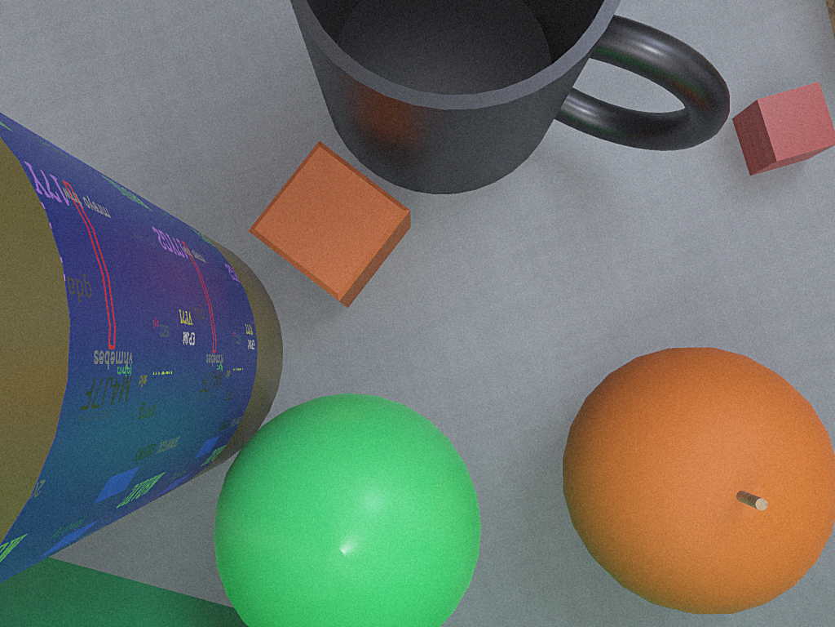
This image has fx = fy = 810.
From the lens, the block at x=784, y=128 is about 228 millimeters away.
Point x=607, y=556 sits 196 millimeters from the camera.
In camera coordinates, the mug at x=488, y=60 has a depth of 243 millimeters.
The Euclidean distance from the block at x=784, y=128 to the ball at x=346, y=519 measures 161 millimeters.
distance from point x=363, y=126 to the cube at x=333, y=224 is roughly 29 millimeters
The distance between the lens and the ball at x=346, y=519 is 174 millimeters.
The cube at x=333, y=224 appears at a camera distance of 214 millimeters.
